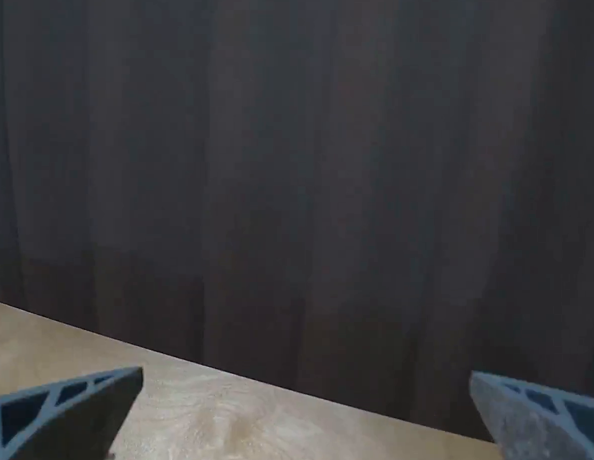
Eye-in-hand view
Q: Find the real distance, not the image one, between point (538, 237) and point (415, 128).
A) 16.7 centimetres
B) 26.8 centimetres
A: B)
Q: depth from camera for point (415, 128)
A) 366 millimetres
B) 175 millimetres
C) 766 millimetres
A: C)
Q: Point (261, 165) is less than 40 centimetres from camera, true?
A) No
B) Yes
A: A)
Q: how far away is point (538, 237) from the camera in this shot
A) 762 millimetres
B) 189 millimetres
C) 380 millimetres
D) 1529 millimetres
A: A)
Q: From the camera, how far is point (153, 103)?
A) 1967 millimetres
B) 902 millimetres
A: B)
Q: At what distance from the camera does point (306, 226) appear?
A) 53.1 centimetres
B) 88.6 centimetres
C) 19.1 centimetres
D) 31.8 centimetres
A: B)
